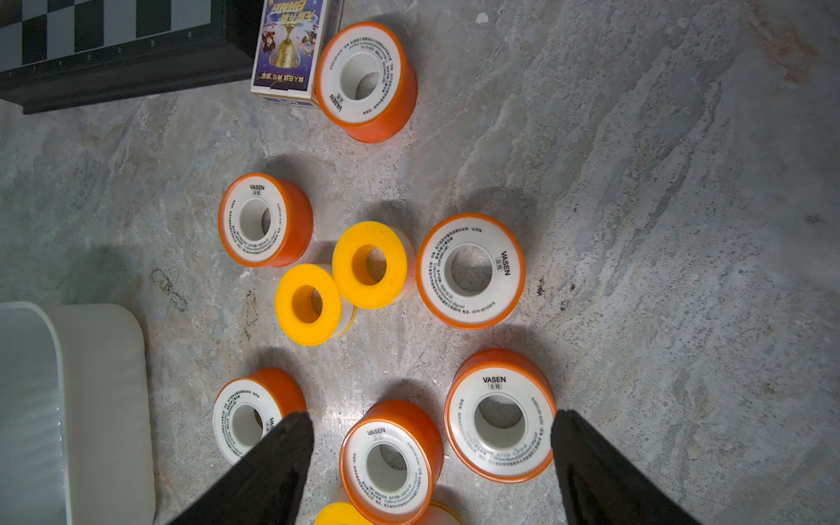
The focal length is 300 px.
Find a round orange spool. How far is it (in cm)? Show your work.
Location: (258, 195)
Endpoints: (218, 220), (313, 220)
Apparent span = 313 - 218 = 95 px
Physical span: about 7.5 cm
Distance from the camera = focal length * physical span / apparent span = 300 * 7.5 / 95 = 23.7 cm
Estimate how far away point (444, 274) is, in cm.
19.2
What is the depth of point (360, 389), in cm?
23.2
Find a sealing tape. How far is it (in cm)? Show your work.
Location: (260, 398)
Endpoints: (215, 435), (292, 378)
Apparent span = sqrt((292 - 215)^2 + (435 - 378)^2) = 96 px
Physical span: about 7.5 cm
Distance from the camera = focal length * physical span / apparent span = 300 * 7.5 / 96 = 23.4 cm
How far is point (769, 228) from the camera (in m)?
0.164
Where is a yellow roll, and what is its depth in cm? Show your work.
Location: (365, 236)
Endpoints: (333, 265), (415, 265)
Apparent span = 415 - 333 = 82 px
Physical span: about 5.9 cm
Distance from the camera = focal length * physical span / apparent span = 300 * 5.9 / 82 = 21.6 cm
